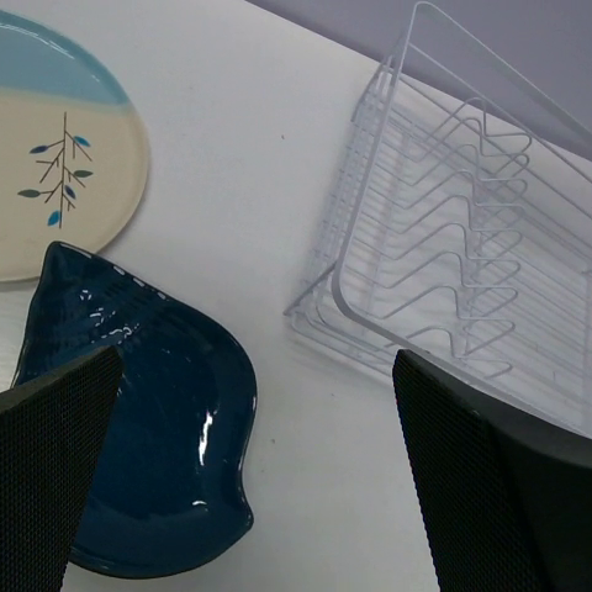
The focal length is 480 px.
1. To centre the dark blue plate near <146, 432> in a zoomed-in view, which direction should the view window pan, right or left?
left
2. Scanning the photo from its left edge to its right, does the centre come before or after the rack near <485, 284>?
before
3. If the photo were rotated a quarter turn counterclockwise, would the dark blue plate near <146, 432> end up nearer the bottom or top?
bottom
